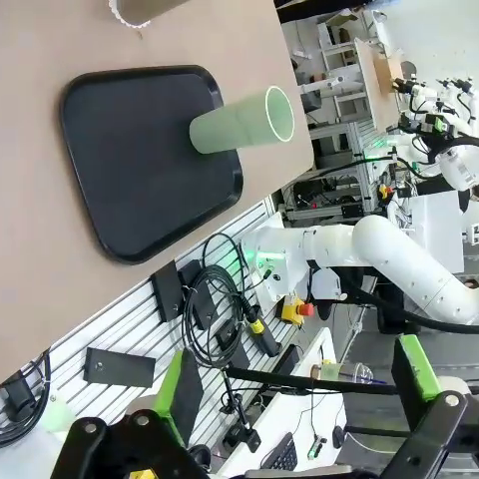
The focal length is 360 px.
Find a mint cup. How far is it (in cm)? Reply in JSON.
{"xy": [258, 119], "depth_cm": 50.4}
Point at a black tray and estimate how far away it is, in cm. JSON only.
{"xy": [150, 189], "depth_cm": 50.4}
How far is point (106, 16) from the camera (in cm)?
42.0
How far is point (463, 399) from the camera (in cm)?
8.6
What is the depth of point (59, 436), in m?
0.433
